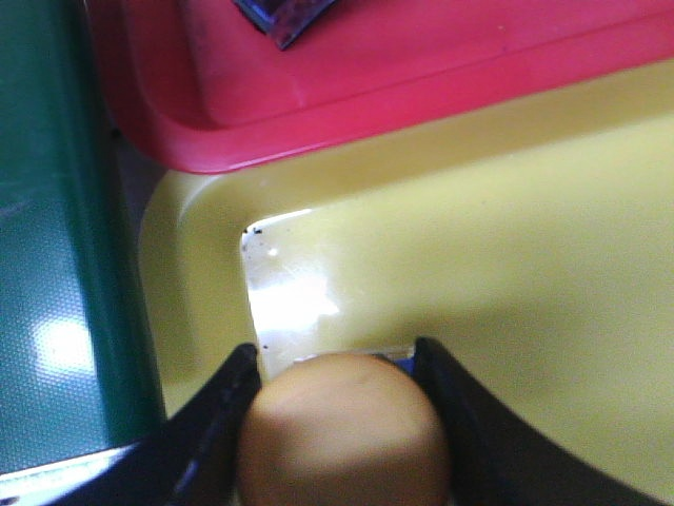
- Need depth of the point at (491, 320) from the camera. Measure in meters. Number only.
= 0.184
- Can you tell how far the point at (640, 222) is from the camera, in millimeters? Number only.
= 184
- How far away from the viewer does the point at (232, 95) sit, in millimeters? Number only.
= 198
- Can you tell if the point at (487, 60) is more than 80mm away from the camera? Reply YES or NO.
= YES.
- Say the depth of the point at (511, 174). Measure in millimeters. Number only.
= 189
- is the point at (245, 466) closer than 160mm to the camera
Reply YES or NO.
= YES.
